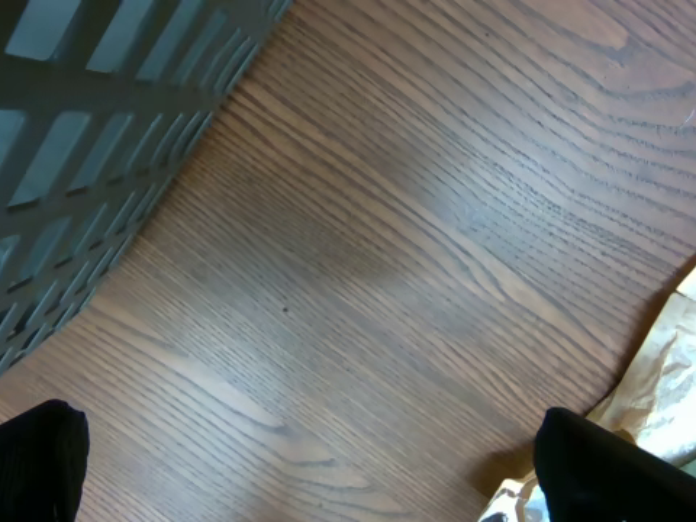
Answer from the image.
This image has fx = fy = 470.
The estimated depth of the spot at (334,77) from the camera is 251 millimeters.
A straight line from the spot at (334,77) to the spot at (437,493) would be 262 millimeters long.
Of the spot at (596,86) and the spot at (437,493), the one nearer the lens is the spot at (596,86).
The estimated distance from the spot at (596,86) to the spot at (328,325) is 190 millimeters.
The depth of the spot at (328,325) is 284 millimeters.
From the look of it, the spot at (476,74) is 247 millimeters from the camera.
In this image, the depth of the spot at (612,260) is roughly 266 millimeters.
